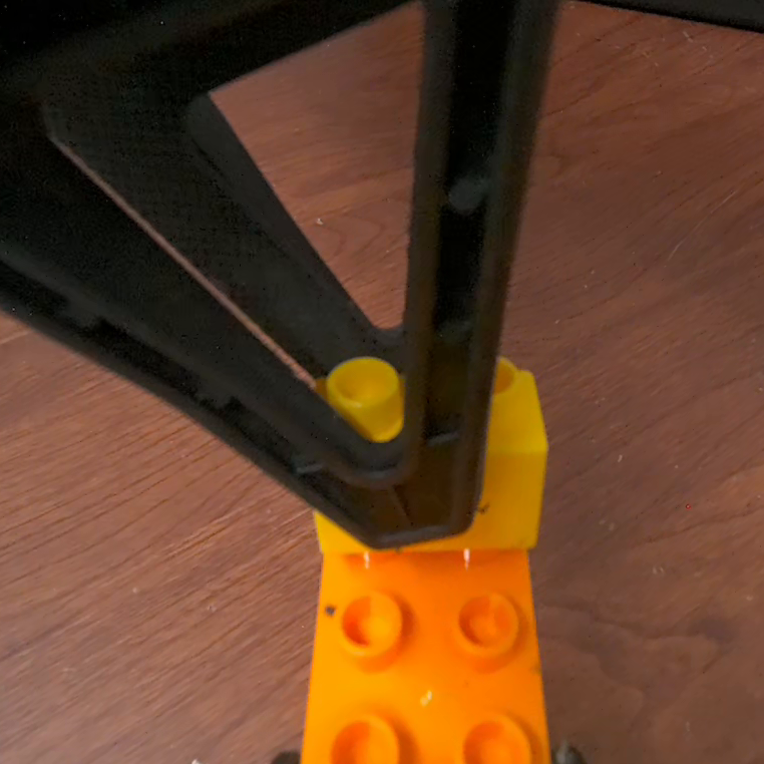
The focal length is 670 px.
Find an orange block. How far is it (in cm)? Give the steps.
Position in the image: (422, 697)
Opposite edges: (311, 672), (539, 672)
Size in the image = 539 - 311 = 228 px
Physical size ≈ 3.0 cm
Distance = focal length * physical size / size in the image = 670 * 3.0 / 228 = 8.8 cm
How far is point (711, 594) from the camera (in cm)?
16.2
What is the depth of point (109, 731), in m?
0.14
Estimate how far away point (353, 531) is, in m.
0.09
